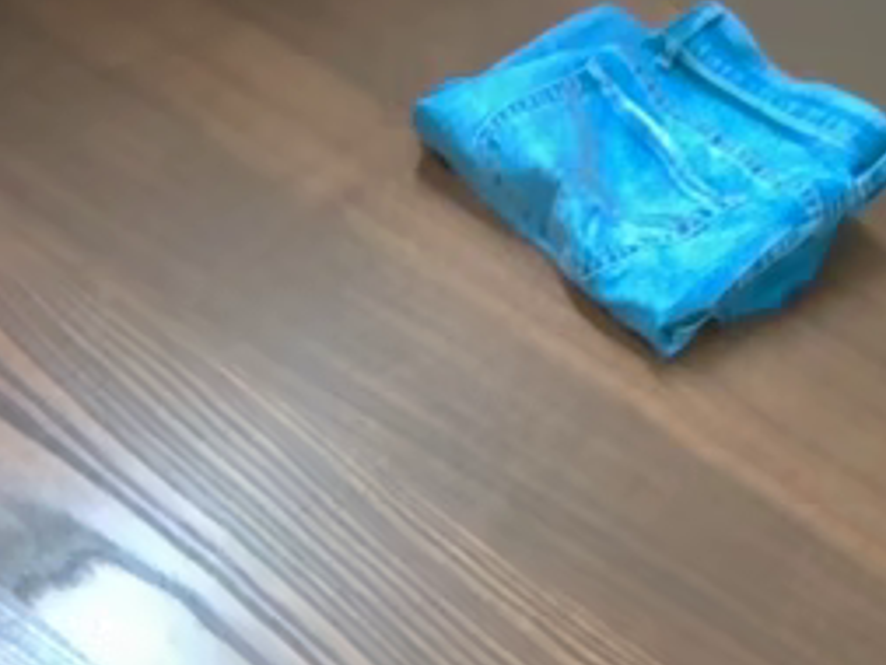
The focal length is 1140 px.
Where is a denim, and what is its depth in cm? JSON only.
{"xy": [677, 166], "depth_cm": 65.6}
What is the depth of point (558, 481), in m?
0.550
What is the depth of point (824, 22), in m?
0.805
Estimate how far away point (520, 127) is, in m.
0.624
